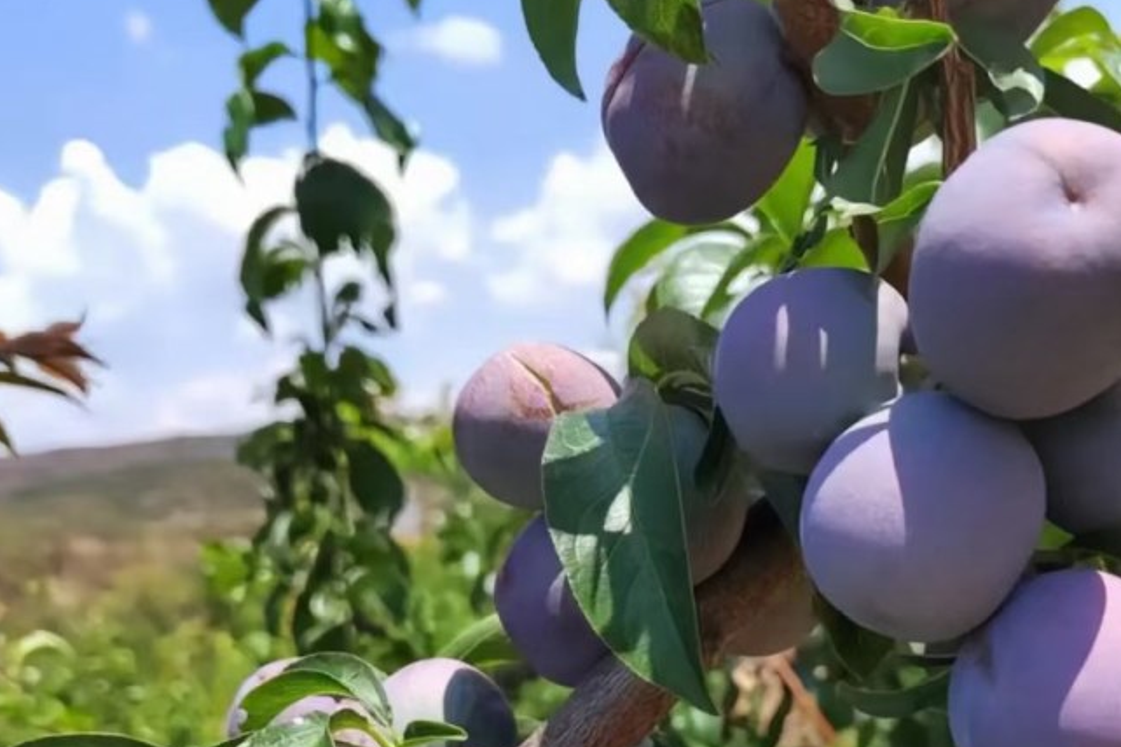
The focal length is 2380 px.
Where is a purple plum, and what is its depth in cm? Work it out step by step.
Position in the image: (1043, 266)
Endpoints: (969, 402), (1116, 133)
Apparent size = sqrt((1116 - 969)^2 + (402 - 133)^2) = 307 px
Actual size ≈ 5.2 cm
Distance = focal length * actual size / apparent size = 2380 * 5.2 / 307 = 40.3 cm
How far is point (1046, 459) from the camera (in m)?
0.431
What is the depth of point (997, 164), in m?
0.410
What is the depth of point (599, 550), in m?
0.438
